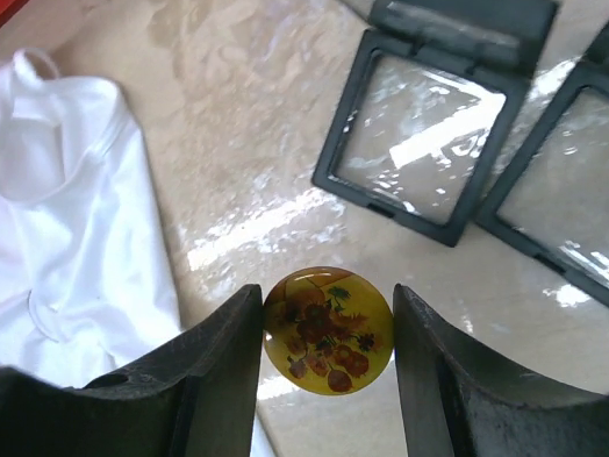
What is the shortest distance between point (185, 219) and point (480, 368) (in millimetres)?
198

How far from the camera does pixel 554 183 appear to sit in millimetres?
171

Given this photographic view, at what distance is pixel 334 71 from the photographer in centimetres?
20.5

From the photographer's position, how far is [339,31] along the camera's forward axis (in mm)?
201

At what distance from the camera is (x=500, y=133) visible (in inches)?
6.81

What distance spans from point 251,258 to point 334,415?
0.09 metres

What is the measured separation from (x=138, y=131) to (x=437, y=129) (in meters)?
0.16

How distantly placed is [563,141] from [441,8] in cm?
8.5

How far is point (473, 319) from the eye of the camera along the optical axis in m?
0.19

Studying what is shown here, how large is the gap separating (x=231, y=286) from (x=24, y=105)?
14.1 cm

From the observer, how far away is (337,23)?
0.661ft

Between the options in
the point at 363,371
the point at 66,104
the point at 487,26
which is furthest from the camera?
the point at 66,104

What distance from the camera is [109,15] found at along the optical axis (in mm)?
252

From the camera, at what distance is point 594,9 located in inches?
6.31

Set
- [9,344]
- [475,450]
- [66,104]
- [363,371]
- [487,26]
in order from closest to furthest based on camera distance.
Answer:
1. [475,450]
2. [487,26]
3. [363,371]
4. [66,104]
5. [9,344]

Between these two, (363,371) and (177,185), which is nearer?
(363,371)

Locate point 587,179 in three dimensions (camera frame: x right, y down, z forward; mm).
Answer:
(108, -19, 167)

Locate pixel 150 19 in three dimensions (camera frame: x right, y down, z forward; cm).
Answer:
(-7.9, -10.7, 24.1)

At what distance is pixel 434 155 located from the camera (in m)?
0.19

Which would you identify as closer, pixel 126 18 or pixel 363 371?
pixel 363 371

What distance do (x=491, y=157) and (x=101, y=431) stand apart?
16.6cm

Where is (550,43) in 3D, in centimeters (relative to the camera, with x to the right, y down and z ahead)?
(9.3, -7.0, 16.7)

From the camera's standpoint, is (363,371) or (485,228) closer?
(363,371)
